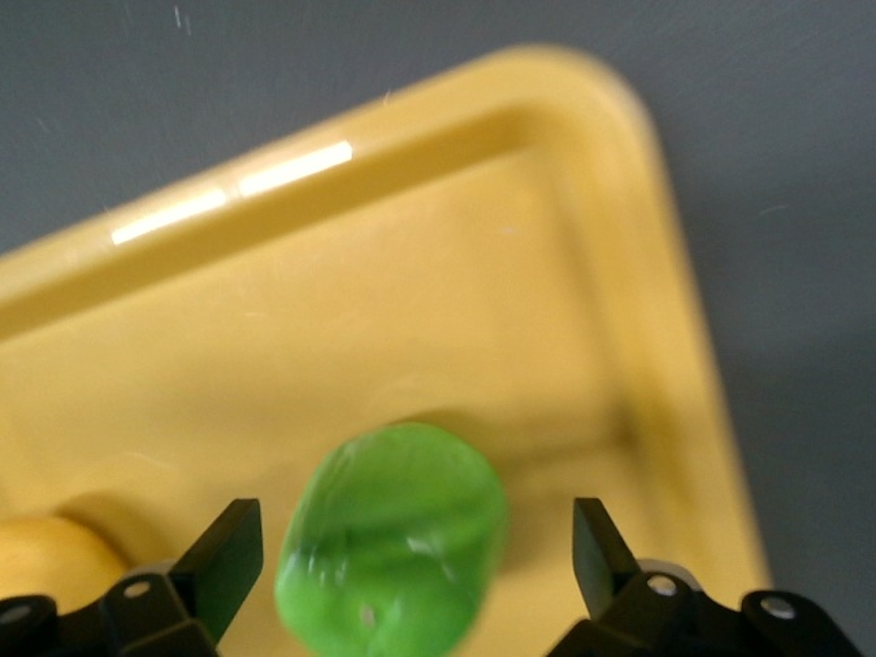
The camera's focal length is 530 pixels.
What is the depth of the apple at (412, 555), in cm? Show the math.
Physical span ≈ 6.2 cm
Edge pixels: (296, 511), (489, 584)
Span in pixels = sqrt((489 - 296)^2 + (584 - 511)^2) = 206 px
Distance = focal length * physical span / span in pixels = 530 * 6.2 / 206 = 16.0 cm
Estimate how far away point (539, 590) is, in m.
0.21
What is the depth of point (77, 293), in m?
0.20
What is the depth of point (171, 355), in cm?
21.3
